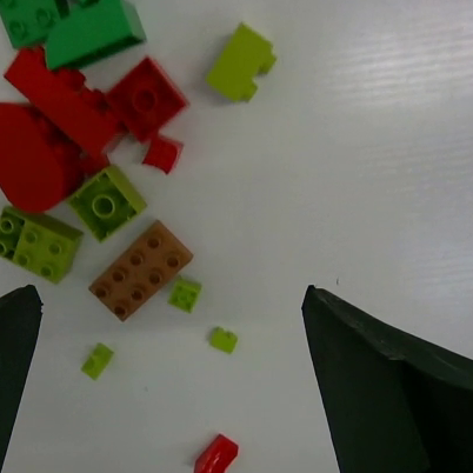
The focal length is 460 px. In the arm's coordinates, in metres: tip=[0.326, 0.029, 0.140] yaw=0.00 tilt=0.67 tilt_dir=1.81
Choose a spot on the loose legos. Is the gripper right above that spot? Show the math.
Loose legos: pixel (74, 121)
Going straight down, the gripper lands at: (217, 222)
Gap right in the image ≈ -0.070 m
Gap up in the image ≈ 0.058 m
Image right, in the arm's axes = (cos(yaw), sin(yaw)) = (cos(0.00), sin(0.00)) = (1.000, 0.000)
Image up, in the arm's axes = (-sin(yaw), cos(yaw)) = (0.000, 1.000)
Move = gap right × image right + gap up × image up = -0.070 × (1.000, 0.000) + 0.058 × (0.000, 1.000) = (-0.070, 0.058) m
Target = tip + move = (0.326, 0.029) + (-0.070, 0.058) = (0.256, 0.087) m
Length of the move = √((-0.070)² + 0.058²) = 0.091 m
Lined up (within 0.02 m)? 0.091 ≥ 0.02, so no
